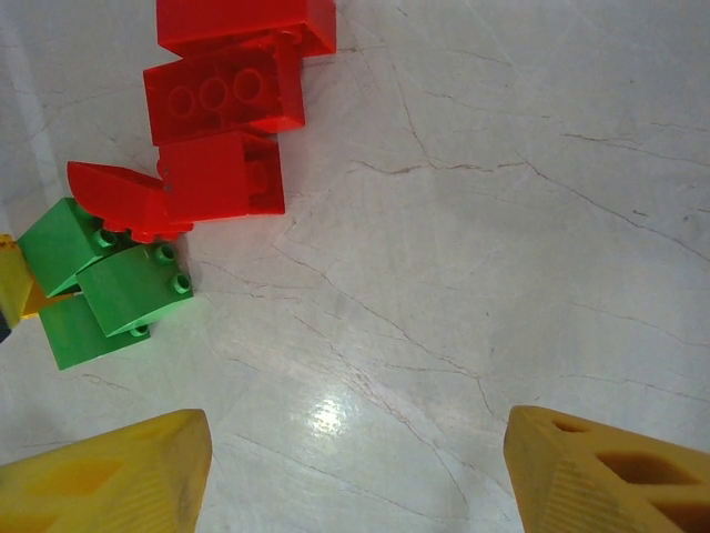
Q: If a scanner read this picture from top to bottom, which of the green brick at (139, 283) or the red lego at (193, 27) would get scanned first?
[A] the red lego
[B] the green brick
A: A
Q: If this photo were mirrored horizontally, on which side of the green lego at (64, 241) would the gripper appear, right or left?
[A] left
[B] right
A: A
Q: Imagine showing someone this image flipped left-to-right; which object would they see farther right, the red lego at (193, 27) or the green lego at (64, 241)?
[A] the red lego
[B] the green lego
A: B
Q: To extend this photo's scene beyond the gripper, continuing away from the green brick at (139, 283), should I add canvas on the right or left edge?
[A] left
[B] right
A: B
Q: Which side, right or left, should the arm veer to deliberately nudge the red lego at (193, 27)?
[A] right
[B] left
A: B
